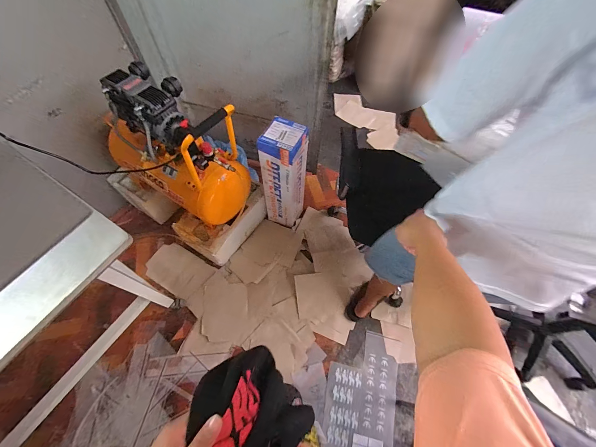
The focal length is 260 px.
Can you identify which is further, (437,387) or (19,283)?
(19,283)

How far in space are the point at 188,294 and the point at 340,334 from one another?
833 mm

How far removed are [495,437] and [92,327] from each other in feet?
5.62

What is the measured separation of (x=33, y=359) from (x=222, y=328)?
0.88 meters

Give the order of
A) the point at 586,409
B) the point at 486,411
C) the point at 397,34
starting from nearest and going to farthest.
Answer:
the point at 486,411, the point at 586,409, the point at 397,34

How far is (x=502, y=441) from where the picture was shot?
0.592ft

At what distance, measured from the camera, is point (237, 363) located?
1.353 ft

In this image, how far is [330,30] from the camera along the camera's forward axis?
959mm

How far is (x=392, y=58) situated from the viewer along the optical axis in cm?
209.8

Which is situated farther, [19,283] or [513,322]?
[513,322]

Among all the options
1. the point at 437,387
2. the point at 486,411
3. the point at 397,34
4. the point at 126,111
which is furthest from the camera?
the point at 397,34

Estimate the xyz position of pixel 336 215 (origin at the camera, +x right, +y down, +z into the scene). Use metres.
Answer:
(0.239, -0.049, 1.625)

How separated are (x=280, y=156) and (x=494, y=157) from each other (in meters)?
0.70

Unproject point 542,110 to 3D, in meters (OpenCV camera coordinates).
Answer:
(0.378, -0.174, 0.400)

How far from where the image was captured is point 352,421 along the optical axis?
1139 mm

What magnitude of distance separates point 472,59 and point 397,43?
6.423ft

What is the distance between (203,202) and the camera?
106.4 centimetres

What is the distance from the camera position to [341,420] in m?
1.14

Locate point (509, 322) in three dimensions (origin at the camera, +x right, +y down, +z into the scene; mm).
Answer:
(1089, 511, 1335)

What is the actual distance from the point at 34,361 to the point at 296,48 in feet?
6.13

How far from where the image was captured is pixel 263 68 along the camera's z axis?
122.0cm

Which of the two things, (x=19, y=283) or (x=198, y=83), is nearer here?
(x=19, y=283)

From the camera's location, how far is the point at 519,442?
0.18 m
